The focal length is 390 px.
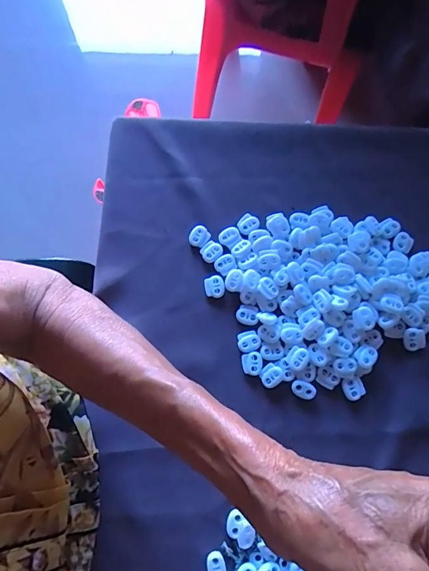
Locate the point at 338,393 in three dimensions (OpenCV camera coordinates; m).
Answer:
(0.116, 0.102, 0.368)

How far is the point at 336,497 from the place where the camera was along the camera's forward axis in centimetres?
16.7

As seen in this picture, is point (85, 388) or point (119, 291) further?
point (119, 291)

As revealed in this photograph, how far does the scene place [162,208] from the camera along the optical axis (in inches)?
16.26

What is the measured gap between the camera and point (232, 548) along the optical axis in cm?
33.7

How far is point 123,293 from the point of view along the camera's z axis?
39.2 centimetres

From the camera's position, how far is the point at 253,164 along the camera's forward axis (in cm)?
41.8

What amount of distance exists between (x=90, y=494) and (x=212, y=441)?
196mm

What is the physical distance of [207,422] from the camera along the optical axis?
20.5 centimetres

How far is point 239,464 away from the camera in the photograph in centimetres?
18.9

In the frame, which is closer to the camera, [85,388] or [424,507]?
[424,507]

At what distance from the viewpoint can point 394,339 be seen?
38.1 cm

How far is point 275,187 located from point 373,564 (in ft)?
1.117

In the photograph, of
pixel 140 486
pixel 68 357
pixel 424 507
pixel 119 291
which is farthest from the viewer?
pixel 119 291

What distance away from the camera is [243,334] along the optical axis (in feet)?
1.247

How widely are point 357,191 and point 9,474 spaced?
0.396 meters

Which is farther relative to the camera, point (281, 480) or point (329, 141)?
point (329, 141)

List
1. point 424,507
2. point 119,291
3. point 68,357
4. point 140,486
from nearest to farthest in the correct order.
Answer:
point 424,507 → point 68,357 → point 140,486 → point 119,291

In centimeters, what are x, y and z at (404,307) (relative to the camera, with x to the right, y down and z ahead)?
(18.2, 2.1, 37.6)

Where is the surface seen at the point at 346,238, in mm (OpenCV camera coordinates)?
(132, -47, 394)

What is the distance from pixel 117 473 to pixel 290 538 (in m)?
0.230

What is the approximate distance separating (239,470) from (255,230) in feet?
0.857
